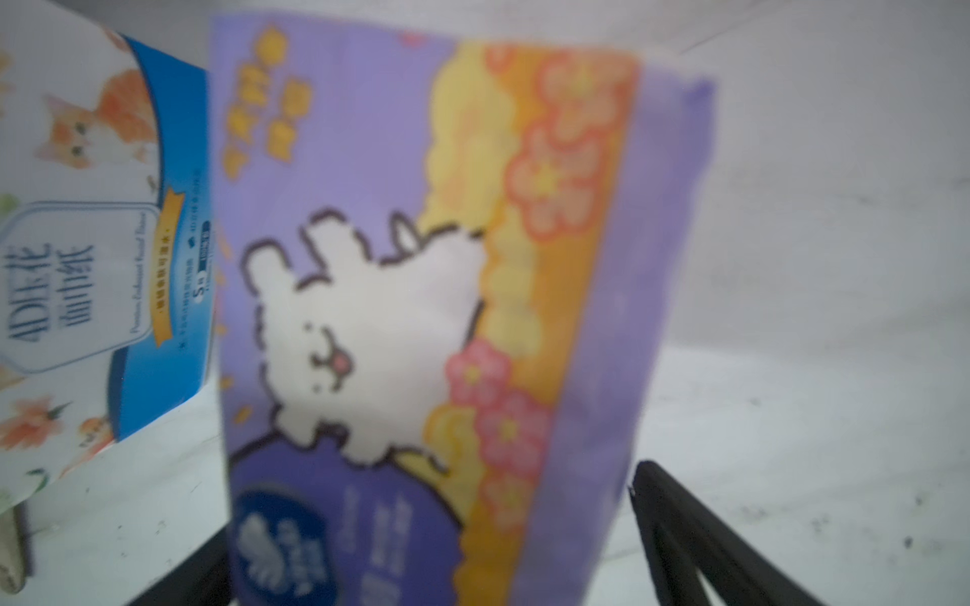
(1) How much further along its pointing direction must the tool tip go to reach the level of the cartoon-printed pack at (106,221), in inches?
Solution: It's 1.3 in.
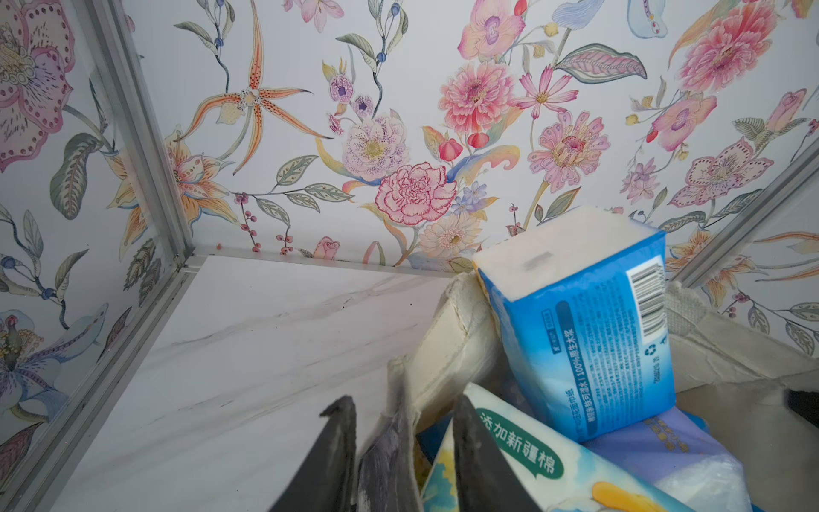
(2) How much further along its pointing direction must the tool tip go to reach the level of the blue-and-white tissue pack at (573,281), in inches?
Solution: It's 2.4 in.
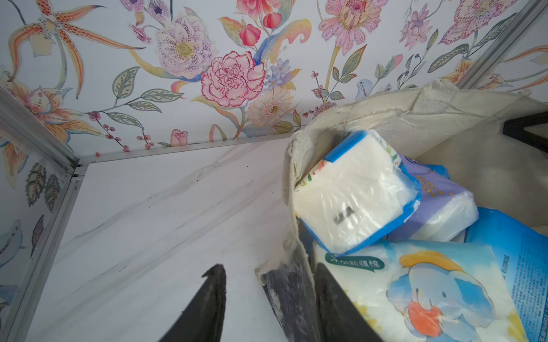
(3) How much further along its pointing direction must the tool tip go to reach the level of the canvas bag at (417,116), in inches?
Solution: It's 5.6 in.
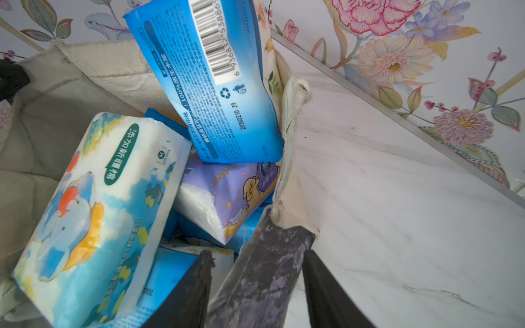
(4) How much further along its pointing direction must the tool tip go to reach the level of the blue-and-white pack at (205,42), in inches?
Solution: It's 2.5 in.
